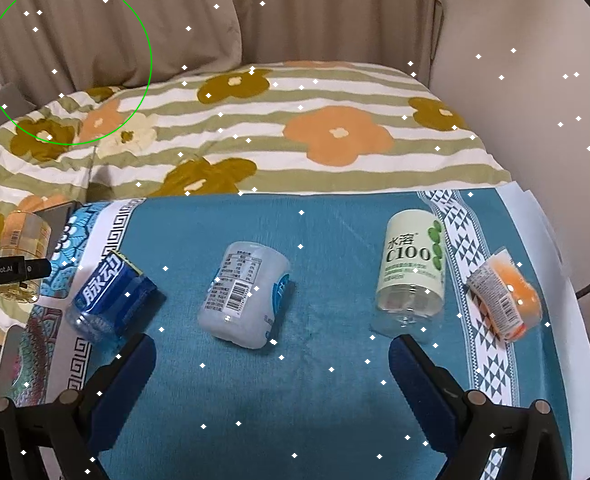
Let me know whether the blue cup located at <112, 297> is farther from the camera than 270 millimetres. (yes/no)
no
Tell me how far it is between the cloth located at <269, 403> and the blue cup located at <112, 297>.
167 millimetres
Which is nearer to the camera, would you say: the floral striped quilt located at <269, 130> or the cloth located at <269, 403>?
the cloth
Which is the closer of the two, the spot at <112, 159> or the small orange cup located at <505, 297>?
the small orange cup located at <505, 297>
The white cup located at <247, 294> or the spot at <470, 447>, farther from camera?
the white cup located at <247, 294>
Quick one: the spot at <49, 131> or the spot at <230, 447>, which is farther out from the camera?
the spot at <49, 131>
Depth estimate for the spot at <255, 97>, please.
829 millimetres
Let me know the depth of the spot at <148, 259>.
290 millimetres
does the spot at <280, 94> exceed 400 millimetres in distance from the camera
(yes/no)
yes
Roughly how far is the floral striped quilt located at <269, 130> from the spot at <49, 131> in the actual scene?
959 millimetres
